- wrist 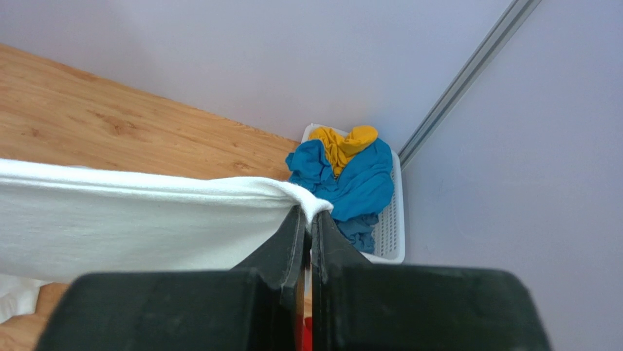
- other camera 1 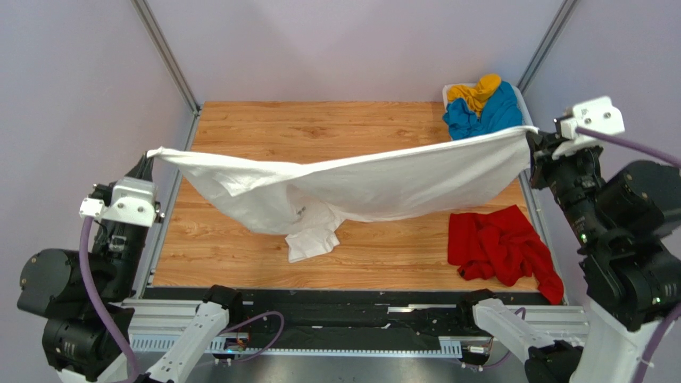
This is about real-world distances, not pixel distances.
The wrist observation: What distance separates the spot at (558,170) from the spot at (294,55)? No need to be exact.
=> About 55 cm
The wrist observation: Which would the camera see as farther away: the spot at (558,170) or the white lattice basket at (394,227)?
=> The white lattice basket at (394,227)
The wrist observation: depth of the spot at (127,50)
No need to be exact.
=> About 78 cm
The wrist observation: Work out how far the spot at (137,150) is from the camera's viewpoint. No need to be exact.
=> About 75 cm
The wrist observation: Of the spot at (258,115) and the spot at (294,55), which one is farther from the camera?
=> The spot at (258,115)
